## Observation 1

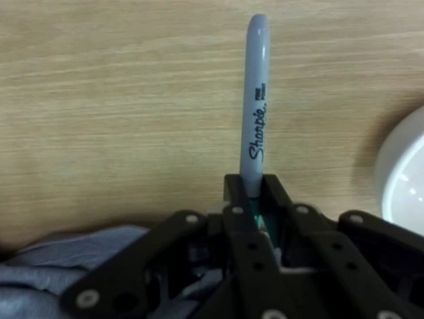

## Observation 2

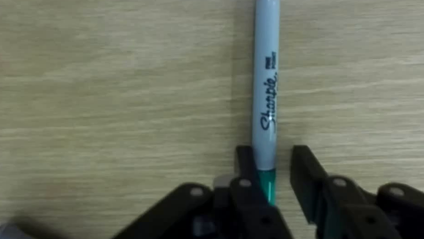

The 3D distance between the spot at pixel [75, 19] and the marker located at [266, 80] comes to 9.7 cm.
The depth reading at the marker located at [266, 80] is 16.1 cm.
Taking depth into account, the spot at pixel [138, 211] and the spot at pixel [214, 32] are 10.4 cm apart.
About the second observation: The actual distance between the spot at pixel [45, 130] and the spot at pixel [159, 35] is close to 7.8 cm.
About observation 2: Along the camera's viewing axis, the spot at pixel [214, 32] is 16.3 cm out.
